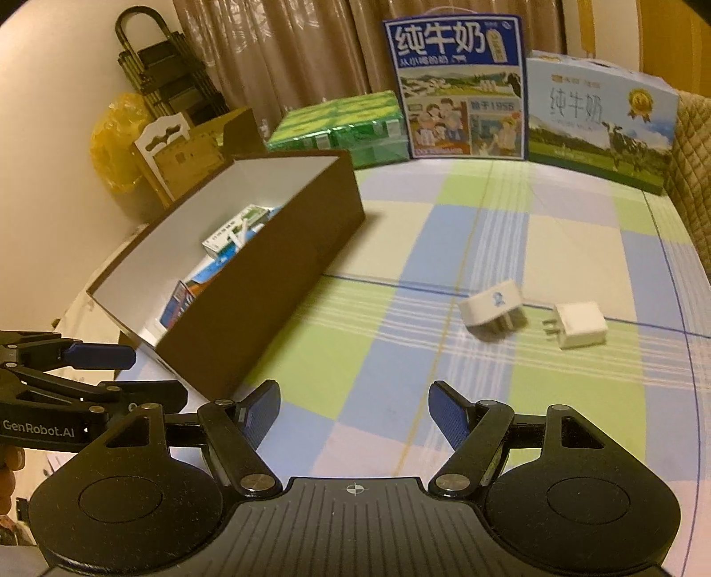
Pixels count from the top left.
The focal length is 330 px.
distance camera point [350, 375]
Measure in millimeters. Digits only. -> 325
If I'm looking through this camera, how far away is point [376, 175]? Measure in millimeters. Digits only. -> 581
Is point [558, 333] less than 500mm from the camera? Answer yes or no. -> Yes.
So which is further, point [393, 96] or point [142, 162]? -> point [142, 162]
Which lies at a shorter distance from the camera: point [426, 525] or point [626, 192]? -> point [426, 525]
